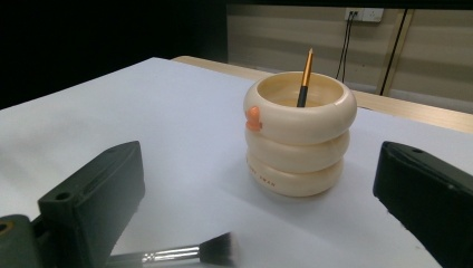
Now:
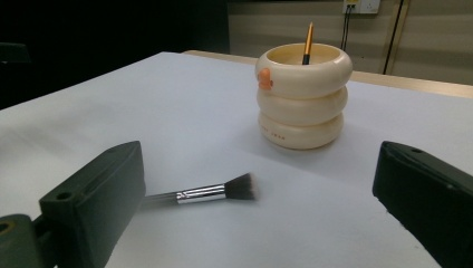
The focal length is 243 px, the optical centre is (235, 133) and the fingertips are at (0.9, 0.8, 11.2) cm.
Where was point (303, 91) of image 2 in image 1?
[298, 136]
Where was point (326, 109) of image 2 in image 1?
[323, 157]
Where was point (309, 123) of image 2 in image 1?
[303, 170]
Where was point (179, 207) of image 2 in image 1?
out of view
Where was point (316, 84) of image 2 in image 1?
[312, 129]
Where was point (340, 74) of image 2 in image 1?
[342, 118]
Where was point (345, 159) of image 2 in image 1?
[343, 212]
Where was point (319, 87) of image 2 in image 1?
[316, 133]
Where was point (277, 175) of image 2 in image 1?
[263, 231]
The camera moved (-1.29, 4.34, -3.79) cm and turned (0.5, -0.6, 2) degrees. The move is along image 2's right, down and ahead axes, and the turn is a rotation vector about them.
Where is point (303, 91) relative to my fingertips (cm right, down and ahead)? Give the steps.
Same point in image 1: (298, 136)
Lens distortion: small
Corrected for the turn = (298, 136) rotated by (-0.5, 0.6, -2) degrees = (301, 136)
Parallax in y = 136 - 91 = 45 px
Pixels from centre = 136 - 133 = 3 px
Depth = (focal length × move down - pixels from centre × move ahead) / parallax = (243 × 4.34 - 3 × (-3.79)) / 45 = (1054.62 - (-11.37)) / 45 = 1065.99 / 45 = 23.7 cm
Right of the camera ≈ 6.7 cm
Down from the camera ≈ -4.2 cm
From the fingertips = (right, down, depth) - fingertips = (6.7, -4.2, 23.7) - (0.9, 0.8, 11.2) = (5.8, -5.0, 12.5) cm
Between the fingers? no
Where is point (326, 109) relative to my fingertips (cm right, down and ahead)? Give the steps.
Same point in image 1: (323, 157)
Lens distortion: small
Corrected for the turn = (323, 157) rotated by (-0.5, 0.6, -2) degrees = (327, 156)
Parallax in y = 156 - 109 = 47 px
Pixels from centre = 156 - 133 = 23 px
Depth = (focal length × move down - pixels from centre × move ahead) / parallax = (243 × 4.34 - 23 × (-3.79)) / 47 = (1054.62 - (-87.17)) / 47 = 1141.79 / 47 = 24.3 cm
Right of the camera = (x - centre x) × depth / focal length = (326 - 235) × 24.3 / 243 = 9.1 cm
Down from the camera = (y - centre y) × depth / focal length = (109 - 133) × 24.3 / 243 = -2.4 cm
From the fingertips = (right, down, depth) - fingertips = (9.1, -2.4, 24.3) - (0.9, 0.8, 11.2) = (8.2, -3.2, 13.1) cm
Between the fingers? no
